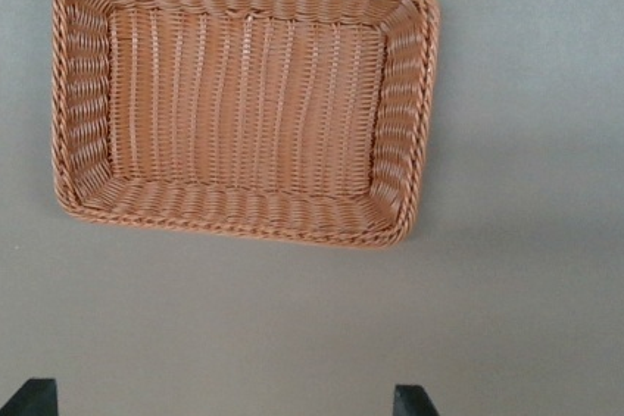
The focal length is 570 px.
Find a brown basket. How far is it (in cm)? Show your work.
Position in the image: (239, 99)
Opposite edges: (54, 84), (426, 116)
Apparent size = sqrt((426 - 54)**2 + (116 - 84)**2) = 373 px
Physical size ~ 34.4 cm
Depth = focal length * physical size / apparent size = 570 * 34.4 / 373 = 52.6 cm
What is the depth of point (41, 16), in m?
0.570
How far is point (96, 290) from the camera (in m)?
0.626
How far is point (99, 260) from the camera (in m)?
0.619
